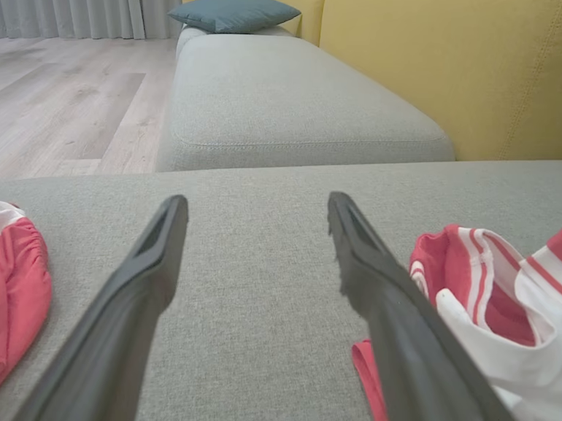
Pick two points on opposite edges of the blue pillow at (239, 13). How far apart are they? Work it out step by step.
Actual size ~ 65.7 cm
Opposite edges: (168, 13), (300, 13)
Apparent size = 300 - 168 = 132 px
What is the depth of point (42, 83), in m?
2.019
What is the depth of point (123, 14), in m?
3.372
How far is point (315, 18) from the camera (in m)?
1.612
